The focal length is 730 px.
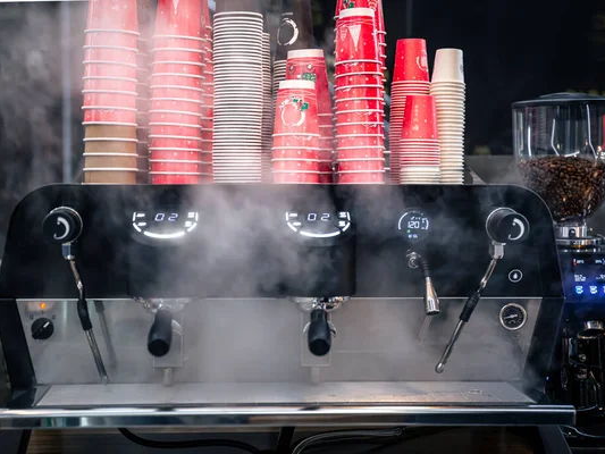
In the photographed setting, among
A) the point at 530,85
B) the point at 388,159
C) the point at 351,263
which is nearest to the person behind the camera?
the point at 351,263

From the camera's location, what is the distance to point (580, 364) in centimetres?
117

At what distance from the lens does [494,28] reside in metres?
1.59

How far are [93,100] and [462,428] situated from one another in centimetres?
84

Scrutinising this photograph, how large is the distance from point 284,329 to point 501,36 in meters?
0.89

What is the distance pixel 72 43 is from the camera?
1597mm

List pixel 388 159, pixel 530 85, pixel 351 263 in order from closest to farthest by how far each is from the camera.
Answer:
1. pixel 351 263
2. pixel 388 159
3. pixel 530 85

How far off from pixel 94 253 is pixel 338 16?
49cm

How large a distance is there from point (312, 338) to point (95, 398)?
0.31m

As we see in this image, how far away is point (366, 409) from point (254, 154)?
0.39 metres

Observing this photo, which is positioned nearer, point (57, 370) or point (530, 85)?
point (57, 370)

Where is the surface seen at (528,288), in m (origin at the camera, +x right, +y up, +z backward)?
(0.32, -0.09, -1.03)

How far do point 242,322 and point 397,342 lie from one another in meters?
0.23

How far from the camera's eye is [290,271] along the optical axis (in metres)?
0.98

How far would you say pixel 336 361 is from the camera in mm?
1082

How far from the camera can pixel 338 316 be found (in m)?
1.08

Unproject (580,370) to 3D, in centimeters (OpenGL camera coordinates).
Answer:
(45, -23, -117)

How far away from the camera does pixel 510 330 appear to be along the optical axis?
3.44 ft

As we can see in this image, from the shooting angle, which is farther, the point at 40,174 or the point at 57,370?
the point at 40,174

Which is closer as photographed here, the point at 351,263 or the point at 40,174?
the point at 351,263

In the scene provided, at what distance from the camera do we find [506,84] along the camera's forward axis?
1.59 meters

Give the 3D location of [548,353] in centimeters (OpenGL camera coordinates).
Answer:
(35, -18, -102)

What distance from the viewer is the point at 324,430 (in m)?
1.33
